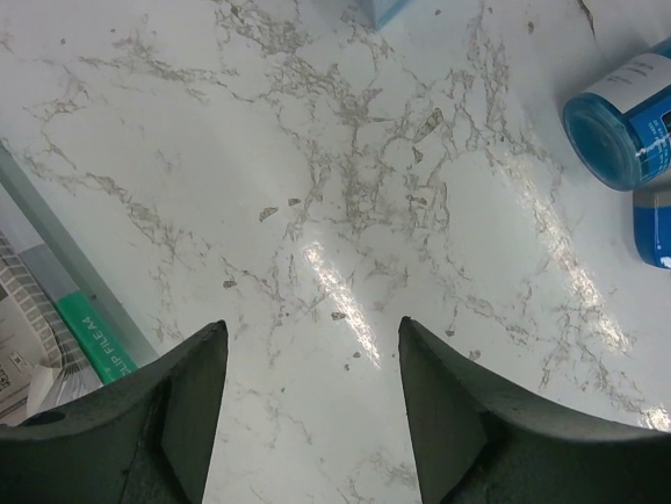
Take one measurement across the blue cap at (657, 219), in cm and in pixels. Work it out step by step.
True span ≈ 4.9 cm
Opposite edges: (657, 191), (657, 266)
Span in pixels = 266 − 191 = 75 px
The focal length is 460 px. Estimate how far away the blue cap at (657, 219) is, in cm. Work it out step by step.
Depth = focal length × true span / span in pixels = 460 × 4.9 / 75 = 30.1 cm
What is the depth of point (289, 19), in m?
0.305
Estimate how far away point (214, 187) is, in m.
0.334
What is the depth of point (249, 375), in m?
0.360
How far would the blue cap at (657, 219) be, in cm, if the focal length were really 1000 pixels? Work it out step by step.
Depth = focal length × true span / span in pixels = 1000 × 4.9 / 75 = 65.3 cm
